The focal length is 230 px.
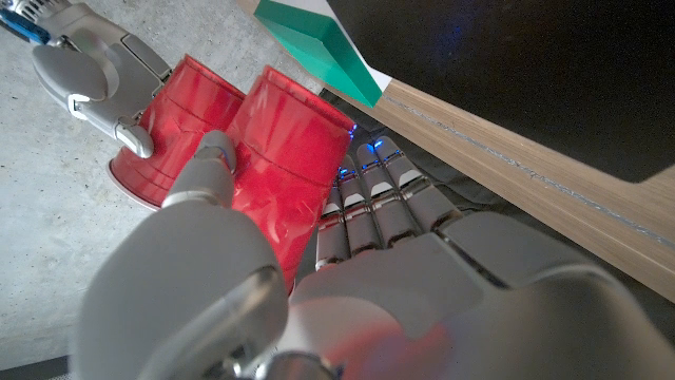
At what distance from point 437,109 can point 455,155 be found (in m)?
0.207

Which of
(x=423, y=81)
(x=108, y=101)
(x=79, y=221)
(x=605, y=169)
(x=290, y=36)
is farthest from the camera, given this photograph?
(x=79, y=221)

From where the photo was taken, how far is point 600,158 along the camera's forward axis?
97mm

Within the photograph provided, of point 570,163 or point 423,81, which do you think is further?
point 570,163

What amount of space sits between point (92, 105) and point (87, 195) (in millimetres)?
856

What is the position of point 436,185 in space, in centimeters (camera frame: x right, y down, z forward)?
(31.1, -3.1, 70.5)

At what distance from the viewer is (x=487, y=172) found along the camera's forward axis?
509 mm

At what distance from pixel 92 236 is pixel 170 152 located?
99.5cm

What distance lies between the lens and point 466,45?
0.096m

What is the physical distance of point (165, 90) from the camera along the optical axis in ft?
0.690

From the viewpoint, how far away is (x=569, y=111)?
0.087 m

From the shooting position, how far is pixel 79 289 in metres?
0.930

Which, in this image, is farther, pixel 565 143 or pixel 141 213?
pixel 141 213

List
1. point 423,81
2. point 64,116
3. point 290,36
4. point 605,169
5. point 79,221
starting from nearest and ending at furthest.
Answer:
point 605,169 < point 423,81 < point 290,36 < point 64,116 < point 79,221

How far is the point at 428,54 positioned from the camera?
4.65 inches

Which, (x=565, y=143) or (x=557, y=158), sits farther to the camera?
(x=557, y=158)

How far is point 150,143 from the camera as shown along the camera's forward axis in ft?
0.673

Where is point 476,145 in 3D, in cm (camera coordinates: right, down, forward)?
(25.6, -8.4, 41.8)

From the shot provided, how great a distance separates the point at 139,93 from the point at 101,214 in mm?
861

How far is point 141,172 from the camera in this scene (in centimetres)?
21.0

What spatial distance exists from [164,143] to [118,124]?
0.116ft

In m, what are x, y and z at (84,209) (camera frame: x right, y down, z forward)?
(-0.849, 0.042, 0.805)

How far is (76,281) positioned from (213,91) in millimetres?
1187
